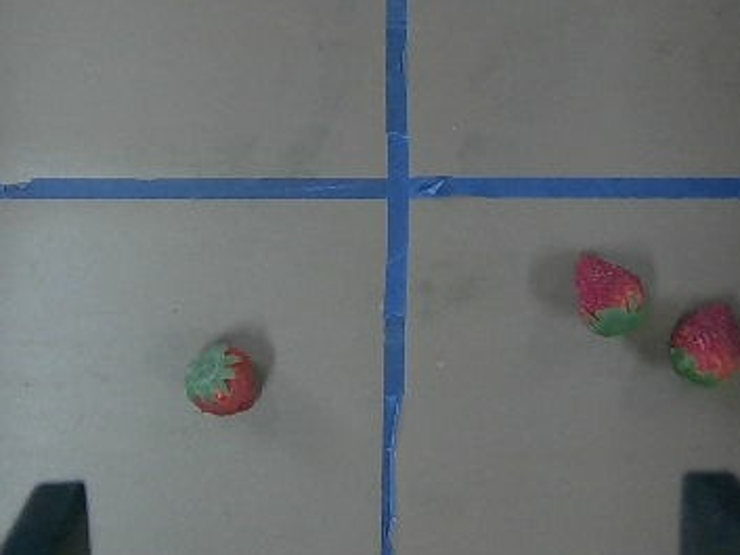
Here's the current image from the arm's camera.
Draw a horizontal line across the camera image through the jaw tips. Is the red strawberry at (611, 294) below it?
No.
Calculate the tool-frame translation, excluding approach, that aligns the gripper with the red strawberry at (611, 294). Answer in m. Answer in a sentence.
The in-plane displacement from the gripper axis to the red strawberry at (611, 294) amounts to 0.122 m to the right and 0.035 m down.
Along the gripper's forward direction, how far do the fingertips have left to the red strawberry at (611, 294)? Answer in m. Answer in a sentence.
Along the tool axis, the red strawberry at (611, 294) sits beyond the tool tip by 0.273 m.
